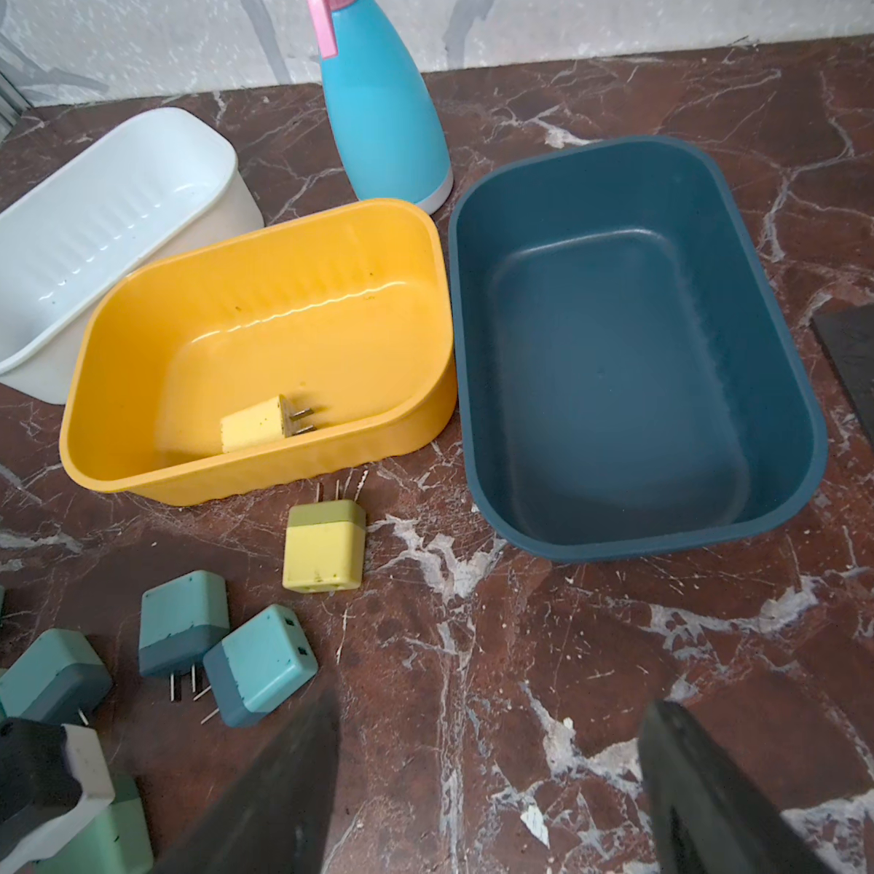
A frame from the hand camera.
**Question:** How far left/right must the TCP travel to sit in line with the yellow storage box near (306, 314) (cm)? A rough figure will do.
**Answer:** left: 14 centimetres

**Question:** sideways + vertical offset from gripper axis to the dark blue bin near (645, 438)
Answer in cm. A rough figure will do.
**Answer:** right: 9 centimetres; down: 4 centimetres

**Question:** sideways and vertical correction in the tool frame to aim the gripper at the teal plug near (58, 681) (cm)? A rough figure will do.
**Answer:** left: 24 centimetres; down: 15 centimetres

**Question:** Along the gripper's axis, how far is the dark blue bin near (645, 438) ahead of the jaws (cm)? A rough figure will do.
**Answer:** 20 centimetres

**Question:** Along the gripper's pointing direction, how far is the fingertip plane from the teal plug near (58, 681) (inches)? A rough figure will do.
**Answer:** 5 inches

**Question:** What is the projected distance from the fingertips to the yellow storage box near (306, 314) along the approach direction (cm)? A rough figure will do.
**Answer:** 32 centimetres

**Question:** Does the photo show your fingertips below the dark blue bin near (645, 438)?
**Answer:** yes

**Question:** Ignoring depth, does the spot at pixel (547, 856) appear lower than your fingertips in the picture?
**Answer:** yes

